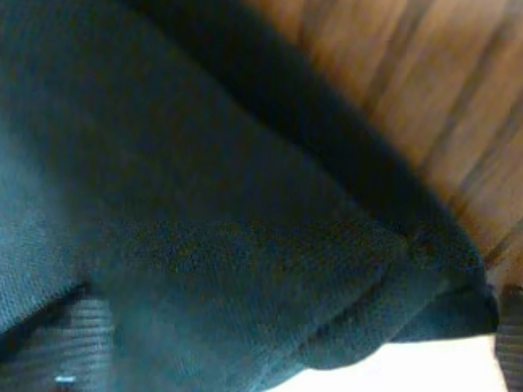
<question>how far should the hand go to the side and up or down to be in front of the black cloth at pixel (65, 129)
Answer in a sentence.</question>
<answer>Before approaching the black cloth, the arm must first move 34 mm to the left and 38 mm up.</answer>
